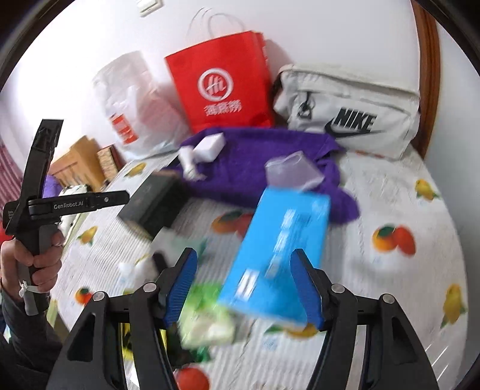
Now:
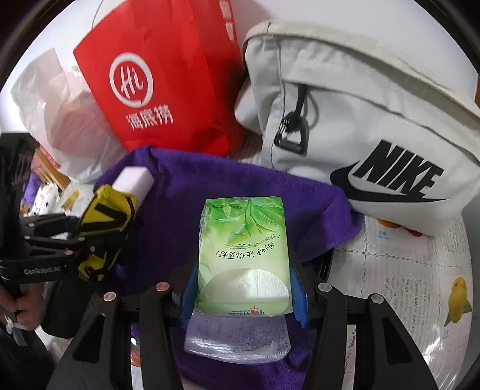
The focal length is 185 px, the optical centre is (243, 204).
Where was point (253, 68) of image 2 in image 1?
[285, 85]
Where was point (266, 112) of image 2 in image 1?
[291, 105]
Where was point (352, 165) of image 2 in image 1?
[331, 120]
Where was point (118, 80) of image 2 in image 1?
[206, 83]
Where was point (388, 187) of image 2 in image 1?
[350, 127]
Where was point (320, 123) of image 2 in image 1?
[316, 106]
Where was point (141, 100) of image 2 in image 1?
[221, 97]
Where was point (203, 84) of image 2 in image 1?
[260, 91]
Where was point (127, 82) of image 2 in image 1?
[213, 85]
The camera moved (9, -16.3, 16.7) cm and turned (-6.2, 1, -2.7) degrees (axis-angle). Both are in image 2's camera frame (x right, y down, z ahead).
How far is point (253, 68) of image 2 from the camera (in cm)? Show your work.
In image 1: (285, 85)
Lens distortion: too large to triangulate
Estimated depth ≈ 14.2 cm
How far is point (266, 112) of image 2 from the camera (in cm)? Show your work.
In image 1: (291, 105)
Lens distortion: too large to triangulate
Estimated depth ≈ 17.6 cm
